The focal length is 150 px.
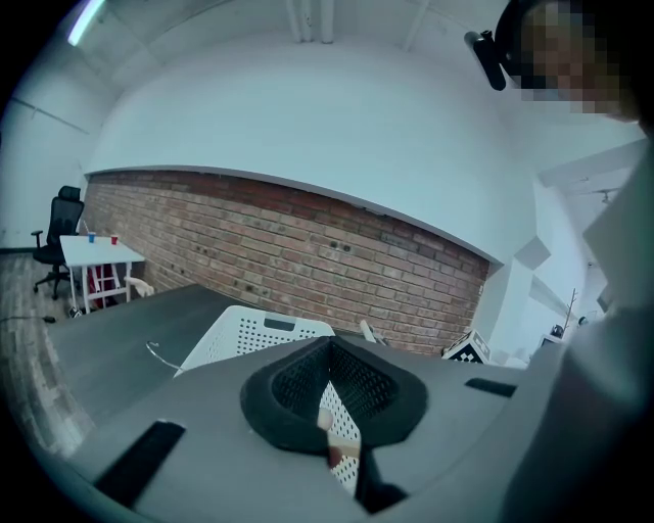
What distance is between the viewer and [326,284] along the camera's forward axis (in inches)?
32.04

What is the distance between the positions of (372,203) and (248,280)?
75.8cm

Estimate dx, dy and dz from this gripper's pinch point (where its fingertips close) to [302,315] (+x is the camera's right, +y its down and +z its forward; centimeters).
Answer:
(-14.8, 24.6, 70.9)

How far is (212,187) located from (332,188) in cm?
75.4

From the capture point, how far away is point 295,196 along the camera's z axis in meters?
0.784

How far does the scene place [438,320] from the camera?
0.845 metres

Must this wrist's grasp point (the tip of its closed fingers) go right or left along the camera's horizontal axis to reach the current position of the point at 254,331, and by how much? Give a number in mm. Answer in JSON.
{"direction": "left", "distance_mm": 192}

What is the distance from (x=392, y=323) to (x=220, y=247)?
110.2 centimetres

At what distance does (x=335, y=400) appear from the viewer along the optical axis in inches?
9.14

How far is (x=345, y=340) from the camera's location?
0.339 feet

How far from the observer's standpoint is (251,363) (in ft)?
0.211

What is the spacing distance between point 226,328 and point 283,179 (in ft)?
2.122

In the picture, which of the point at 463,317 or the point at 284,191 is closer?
the point at 284,191

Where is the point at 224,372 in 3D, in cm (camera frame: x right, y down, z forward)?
(-4.7, 5.0, 5.3)

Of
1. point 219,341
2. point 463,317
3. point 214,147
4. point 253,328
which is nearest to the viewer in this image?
point 219,341

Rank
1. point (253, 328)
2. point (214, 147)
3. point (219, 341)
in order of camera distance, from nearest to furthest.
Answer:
point (219, 341), point (253, 328), point (214, 147)

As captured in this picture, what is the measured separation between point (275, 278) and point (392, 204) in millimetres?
699

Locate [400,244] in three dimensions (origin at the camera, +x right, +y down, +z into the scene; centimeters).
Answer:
(39.7, -9.0, 81.2)

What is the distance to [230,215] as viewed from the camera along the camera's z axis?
780 mm

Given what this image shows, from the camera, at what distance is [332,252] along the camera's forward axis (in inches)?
31.72

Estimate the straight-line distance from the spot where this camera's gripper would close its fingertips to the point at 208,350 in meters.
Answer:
0.254

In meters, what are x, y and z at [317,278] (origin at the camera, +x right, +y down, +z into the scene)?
(-0.059, 0.093, 0.811)

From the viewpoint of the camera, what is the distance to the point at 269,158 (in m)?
0.638

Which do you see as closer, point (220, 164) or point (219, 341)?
point (219, 341)

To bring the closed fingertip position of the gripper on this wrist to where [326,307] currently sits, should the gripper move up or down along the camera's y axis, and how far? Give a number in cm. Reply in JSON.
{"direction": "down", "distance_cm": 20.4}

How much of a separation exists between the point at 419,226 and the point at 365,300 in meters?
0.495

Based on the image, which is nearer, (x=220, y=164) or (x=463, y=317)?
(x=220, y=164)
